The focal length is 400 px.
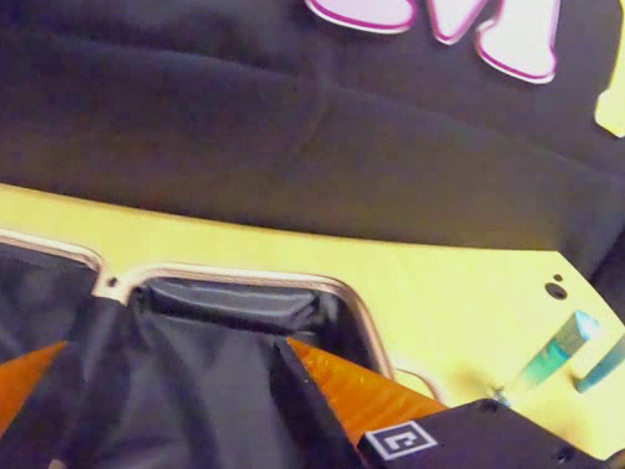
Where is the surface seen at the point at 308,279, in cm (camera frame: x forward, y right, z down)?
(39.2, -0.2, 5.0)

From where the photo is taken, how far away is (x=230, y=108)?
400 millimetres

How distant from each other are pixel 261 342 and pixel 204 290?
0.083 metres

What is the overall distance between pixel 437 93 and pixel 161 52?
1.038ft

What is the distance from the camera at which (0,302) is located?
0.262m

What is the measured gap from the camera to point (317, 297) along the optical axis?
395mm

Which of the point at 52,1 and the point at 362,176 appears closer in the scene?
the point at 52,1

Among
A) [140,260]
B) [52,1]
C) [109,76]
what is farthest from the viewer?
[140,260]

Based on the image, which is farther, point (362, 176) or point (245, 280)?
point (362, 176)

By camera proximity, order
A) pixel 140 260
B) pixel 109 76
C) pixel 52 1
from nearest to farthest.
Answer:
pixel 52 1 < pixel 109 76 < pixel 140 260

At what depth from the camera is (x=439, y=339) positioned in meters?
0.491

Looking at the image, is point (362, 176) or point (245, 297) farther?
point (362, 176)

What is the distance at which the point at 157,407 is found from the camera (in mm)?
281

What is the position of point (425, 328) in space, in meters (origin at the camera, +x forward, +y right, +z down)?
(0.502, 0.155, 0.141)

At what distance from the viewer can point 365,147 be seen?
46.7 cm

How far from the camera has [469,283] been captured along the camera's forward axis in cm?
59.7

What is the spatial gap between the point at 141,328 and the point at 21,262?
13.9cm

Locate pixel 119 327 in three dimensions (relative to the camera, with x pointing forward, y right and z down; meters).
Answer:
(0.291, -0.151, 0.093)

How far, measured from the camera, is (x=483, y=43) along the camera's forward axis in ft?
1.276

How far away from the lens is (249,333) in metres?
0.382

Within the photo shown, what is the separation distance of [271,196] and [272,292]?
0.174m

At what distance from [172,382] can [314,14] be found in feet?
1.340

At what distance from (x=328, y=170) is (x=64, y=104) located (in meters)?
0.328
